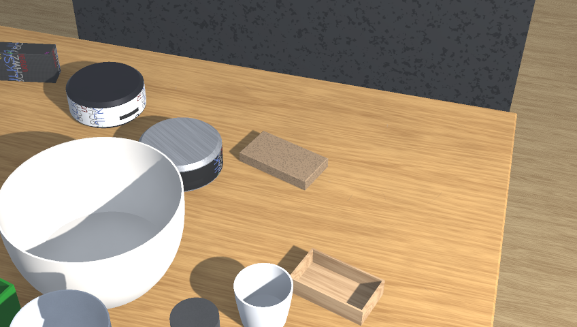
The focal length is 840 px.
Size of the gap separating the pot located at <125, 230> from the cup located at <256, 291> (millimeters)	60
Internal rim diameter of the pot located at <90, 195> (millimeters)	154
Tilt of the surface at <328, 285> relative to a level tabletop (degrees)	0
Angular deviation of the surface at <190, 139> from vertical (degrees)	90
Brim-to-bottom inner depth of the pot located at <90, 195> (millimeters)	77
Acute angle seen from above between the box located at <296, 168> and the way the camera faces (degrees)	57
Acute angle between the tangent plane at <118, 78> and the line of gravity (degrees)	90
